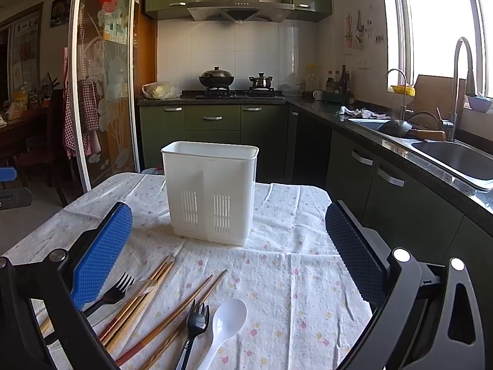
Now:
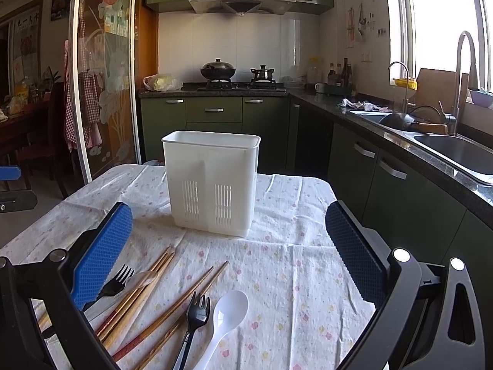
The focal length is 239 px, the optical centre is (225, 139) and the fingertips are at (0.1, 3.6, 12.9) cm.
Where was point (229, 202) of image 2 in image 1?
[228, 212]
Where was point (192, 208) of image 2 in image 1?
[191, 218]
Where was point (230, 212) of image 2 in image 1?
[228, 222]
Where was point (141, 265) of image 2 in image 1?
[141, 273]
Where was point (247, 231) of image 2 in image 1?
[245, 240]
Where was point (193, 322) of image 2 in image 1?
[192, 329]
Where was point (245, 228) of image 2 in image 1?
[244, 237]
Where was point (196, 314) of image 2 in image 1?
[195, 321]
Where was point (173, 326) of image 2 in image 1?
[173, 333]
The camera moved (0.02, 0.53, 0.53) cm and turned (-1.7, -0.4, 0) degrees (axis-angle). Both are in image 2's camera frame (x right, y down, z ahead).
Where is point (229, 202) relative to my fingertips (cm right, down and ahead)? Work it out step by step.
Match in image 1: (228, 212)
Lens distortion: small
Without the rotation = (228, 212) rotated by (1.7, 0.4, 0) degrees = (230, 204)
Parallax in y = 204 - 202 = 2 px, too small to triangulate
Depth by eye: about 35.0 cm
Right of the camera: about 0.6 cm
Down from the camera: about 9.4 cm
From the fingertips = (right, down, depth) - fingertips = (0.6, 9.4, 35.0) - (0.1, 3.6, 12.9) = (0.5, 5.8, 22.1) cm
If I closed now, would that point be between the fingertips? no
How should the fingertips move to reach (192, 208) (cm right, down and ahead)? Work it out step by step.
Match in image 1: (191, 218)
Lens distortion: small
Without the rotation = (191, 218) rotated by (1.7, 0.4, 0) degrees = (193, 210)
Parallax in y = 210 - 208 = 2 px, too small to triangulate
Depth by eye: about 37.5 cm
Right of the camera: about -5.4 cm
Down from the camera: about 11.2 cm
From the fingertips = (right, down, depth) - fingertips = (-5.4, 11.2, 37.5) - (0.1, 3.6, 12.9) = (-5.5, 7.6, 24.6) cm
If I closed now, would that point be between the fingertips? no
